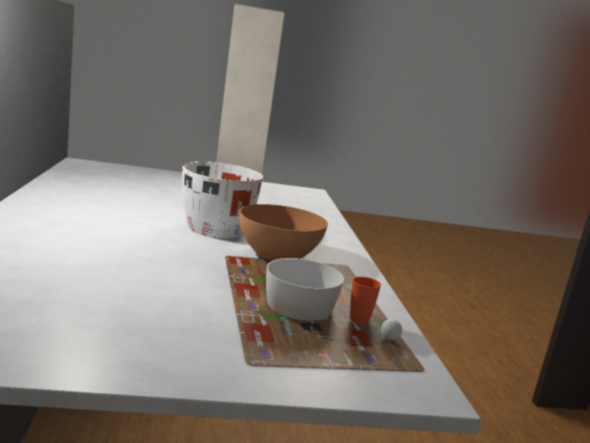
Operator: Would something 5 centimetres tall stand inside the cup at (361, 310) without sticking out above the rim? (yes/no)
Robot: Yes.
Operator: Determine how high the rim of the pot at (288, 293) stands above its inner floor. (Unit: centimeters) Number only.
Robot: 7
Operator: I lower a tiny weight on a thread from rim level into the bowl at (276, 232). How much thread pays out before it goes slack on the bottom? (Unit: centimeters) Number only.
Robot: 10
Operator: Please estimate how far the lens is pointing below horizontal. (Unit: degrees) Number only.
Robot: 16
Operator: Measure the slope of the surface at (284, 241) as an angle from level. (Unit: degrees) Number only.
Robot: 73
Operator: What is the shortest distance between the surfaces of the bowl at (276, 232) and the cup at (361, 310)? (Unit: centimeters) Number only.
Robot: 23
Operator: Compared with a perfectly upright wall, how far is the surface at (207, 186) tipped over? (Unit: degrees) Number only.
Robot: 2
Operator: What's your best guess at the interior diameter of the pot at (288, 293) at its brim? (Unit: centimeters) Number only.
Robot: 15
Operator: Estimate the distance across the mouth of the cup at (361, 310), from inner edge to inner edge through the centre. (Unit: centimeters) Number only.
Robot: 5
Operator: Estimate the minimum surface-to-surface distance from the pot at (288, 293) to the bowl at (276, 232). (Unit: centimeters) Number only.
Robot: 12
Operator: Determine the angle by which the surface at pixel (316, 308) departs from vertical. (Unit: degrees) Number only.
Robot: 11
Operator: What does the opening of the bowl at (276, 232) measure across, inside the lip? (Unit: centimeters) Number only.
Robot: 22
